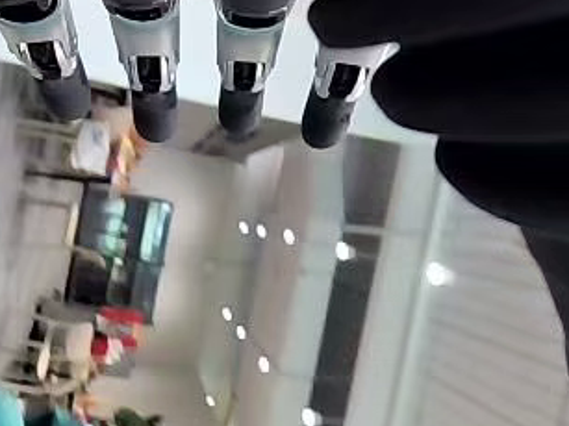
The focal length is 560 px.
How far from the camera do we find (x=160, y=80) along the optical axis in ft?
0.572

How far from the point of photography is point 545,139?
0.067 meters

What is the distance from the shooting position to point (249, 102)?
187 millimetres

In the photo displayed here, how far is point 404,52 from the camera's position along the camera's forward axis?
0.252 feet

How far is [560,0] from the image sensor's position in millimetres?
53

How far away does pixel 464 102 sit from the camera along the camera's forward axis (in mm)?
70

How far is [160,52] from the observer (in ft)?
0.539
